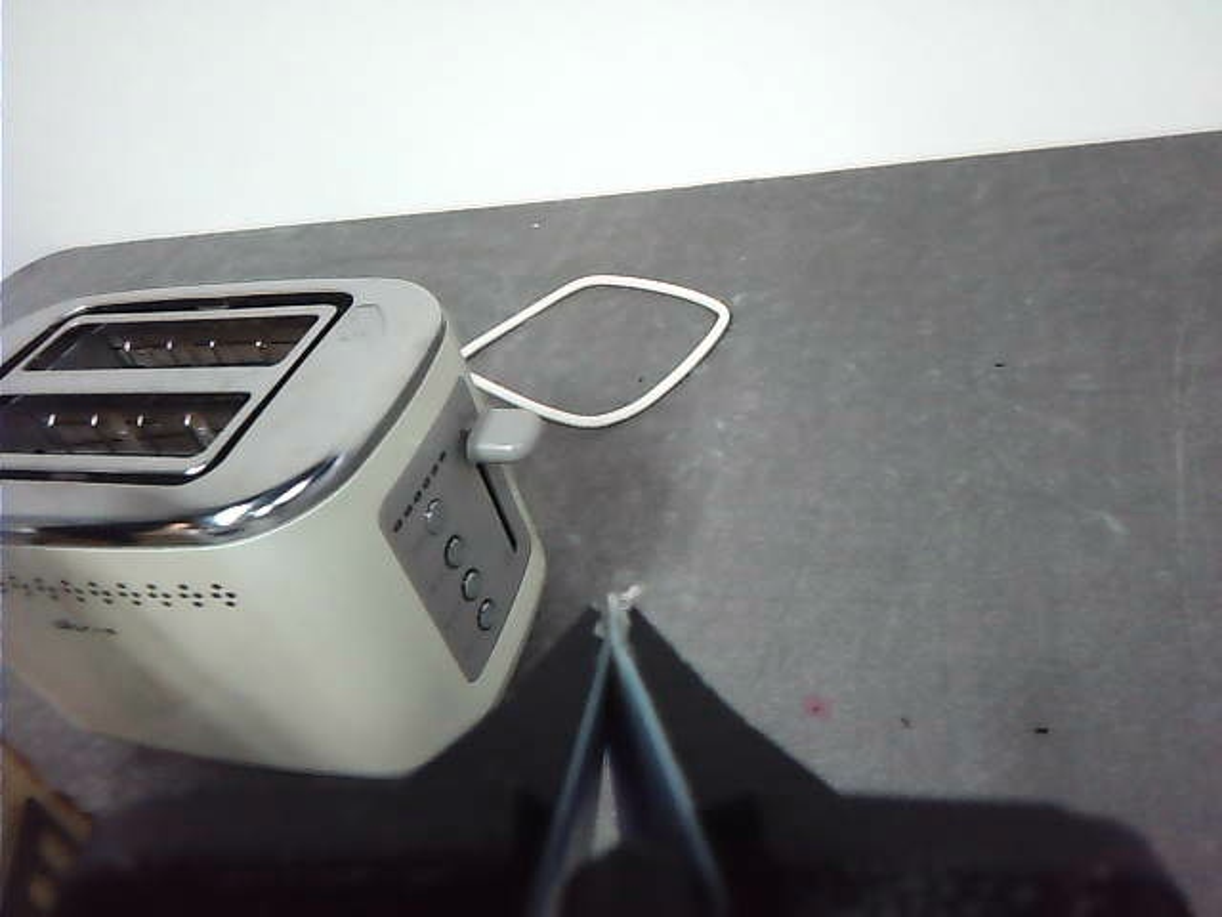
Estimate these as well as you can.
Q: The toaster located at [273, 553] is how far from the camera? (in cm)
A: About 28.2 cm
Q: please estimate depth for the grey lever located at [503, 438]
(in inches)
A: About 13.7 in
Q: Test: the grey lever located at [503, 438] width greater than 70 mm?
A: No
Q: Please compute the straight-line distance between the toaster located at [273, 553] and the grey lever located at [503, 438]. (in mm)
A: About 101 mm
